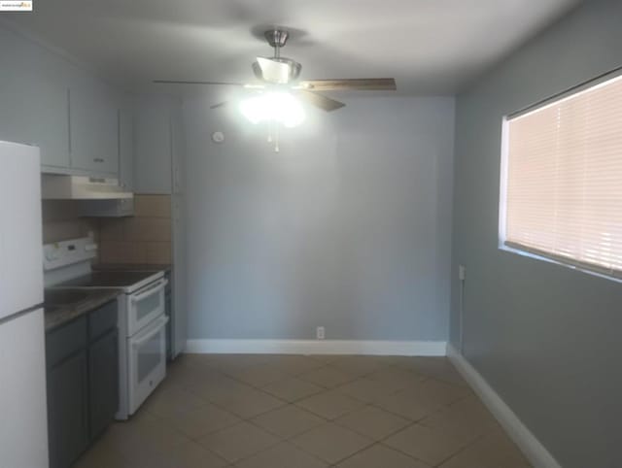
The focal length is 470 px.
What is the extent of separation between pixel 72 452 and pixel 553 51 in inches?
134

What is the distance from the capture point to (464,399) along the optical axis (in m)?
3.61

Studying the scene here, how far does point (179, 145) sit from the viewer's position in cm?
434

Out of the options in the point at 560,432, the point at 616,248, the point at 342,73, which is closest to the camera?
the point at 616,248

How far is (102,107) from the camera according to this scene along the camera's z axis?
11.7 ft

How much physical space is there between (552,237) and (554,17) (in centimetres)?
115

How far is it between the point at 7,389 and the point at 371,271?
326 cm

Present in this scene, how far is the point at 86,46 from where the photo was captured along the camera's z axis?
2.85 meters

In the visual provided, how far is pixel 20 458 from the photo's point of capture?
188cm

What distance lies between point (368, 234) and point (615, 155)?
8.53 ft

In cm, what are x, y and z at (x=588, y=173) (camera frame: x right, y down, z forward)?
(133, -29, 225)

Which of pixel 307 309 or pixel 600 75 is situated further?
pixel 307 309

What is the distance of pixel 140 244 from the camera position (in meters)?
4.20

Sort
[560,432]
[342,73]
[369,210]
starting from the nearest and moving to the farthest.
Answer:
[560,432] < [342,73] < [369,210]

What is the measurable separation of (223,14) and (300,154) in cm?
218

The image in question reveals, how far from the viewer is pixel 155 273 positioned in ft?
12.1

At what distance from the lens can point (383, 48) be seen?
2904 millimetres

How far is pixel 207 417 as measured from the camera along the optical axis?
130 inches

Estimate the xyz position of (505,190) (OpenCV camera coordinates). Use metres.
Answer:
(1.36, -0.30, 3.28)

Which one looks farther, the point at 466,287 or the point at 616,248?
the point at 466,287

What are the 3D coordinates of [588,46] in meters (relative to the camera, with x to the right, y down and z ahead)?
(1.31, -0.89, 2.22)

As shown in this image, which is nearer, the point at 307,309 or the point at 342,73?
the point at 342,73

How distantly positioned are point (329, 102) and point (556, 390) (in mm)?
2032
